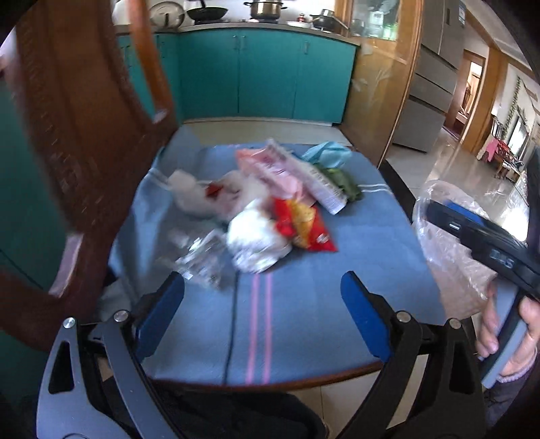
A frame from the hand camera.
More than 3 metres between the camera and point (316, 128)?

No.

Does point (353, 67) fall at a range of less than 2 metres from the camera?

Yes.

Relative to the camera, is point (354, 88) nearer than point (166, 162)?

No.

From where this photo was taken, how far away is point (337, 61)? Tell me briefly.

Judging by eye, point (337, 61) is 1.115 metres from the camera.

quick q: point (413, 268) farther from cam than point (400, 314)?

Yes.

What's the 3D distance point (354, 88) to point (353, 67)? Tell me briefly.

The 3D distance between point (354, 88) and point (353, 67) comes to 0.193 metres.

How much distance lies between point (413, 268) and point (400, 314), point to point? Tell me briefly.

The distance from point (413, 268) to point (400, 314) is 0.210 metres.

